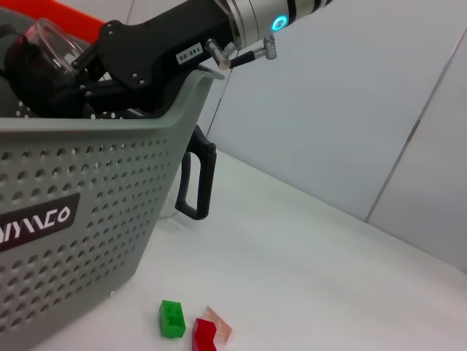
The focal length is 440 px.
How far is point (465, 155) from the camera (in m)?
0.816
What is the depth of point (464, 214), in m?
0.825
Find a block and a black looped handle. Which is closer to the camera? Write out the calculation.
Block: at (172, 325), depth ≈ 34.4 cm
Black looped handle: at (200, 146), depth ≈ 49.7 cm
Compare the depths: 34.4 < 49.7
Closer: block
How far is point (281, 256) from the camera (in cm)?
57.3
